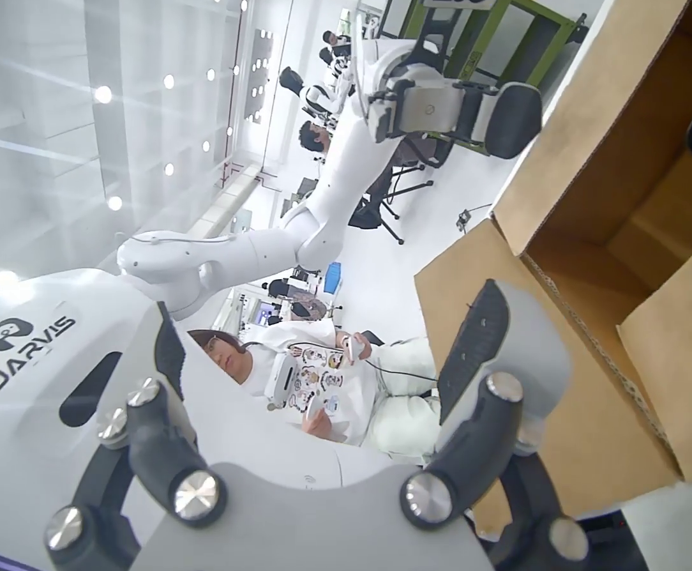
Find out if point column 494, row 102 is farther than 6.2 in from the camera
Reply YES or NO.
YES

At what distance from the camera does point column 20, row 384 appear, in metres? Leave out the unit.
0.188

